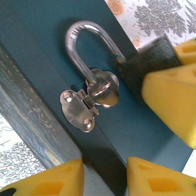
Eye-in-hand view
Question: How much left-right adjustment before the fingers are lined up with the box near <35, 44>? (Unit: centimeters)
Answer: 3.2 cm to the left.

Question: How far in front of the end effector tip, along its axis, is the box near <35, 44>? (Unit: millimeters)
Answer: 15 mm.

